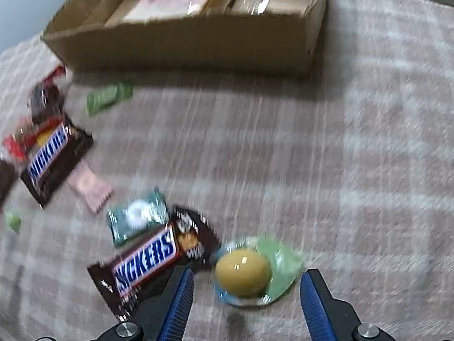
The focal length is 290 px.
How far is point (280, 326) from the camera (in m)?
0.15
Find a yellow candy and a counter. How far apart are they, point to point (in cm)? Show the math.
Yellow candy: pixel (243, 272), depth: about 14.9 cm
Counter: pixel (406, 148), depth: about 17.2 cm
Gap in the image plane: about 13.3 cm
Depth gap = 17.2 - 14.9 = 2.3 cm
Total distance = sqrt(gap in the image plane^2 + depth gap^2) = sqrt(13.3^2 + 2.3^2) = 13.5 cm
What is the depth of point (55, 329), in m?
0.17
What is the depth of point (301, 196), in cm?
17.5
